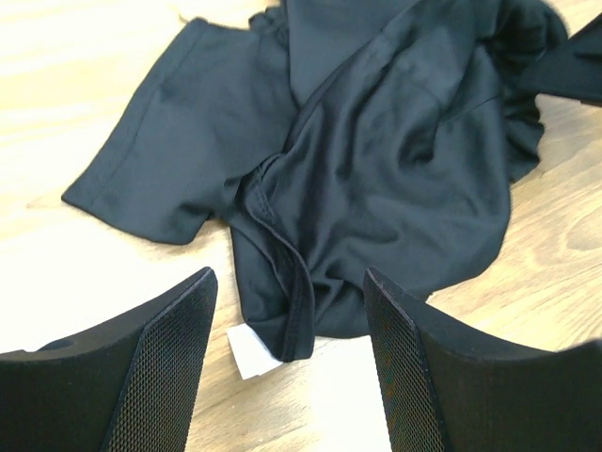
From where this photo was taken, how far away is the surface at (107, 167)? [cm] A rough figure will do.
Roughly 20 centimetres from the viewpoint.
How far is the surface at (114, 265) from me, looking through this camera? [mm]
The surface at (114, 265) sits about 197 millimetres away.
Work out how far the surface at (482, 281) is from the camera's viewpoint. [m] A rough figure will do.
Looks like 0.25 metres.
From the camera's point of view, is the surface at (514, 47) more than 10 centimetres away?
yes
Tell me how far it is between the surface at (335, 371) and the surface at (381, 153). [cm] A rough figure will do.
About 13 centimetres apart.
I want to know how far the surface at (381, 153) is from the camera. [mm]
Looks like 209 millimetres.
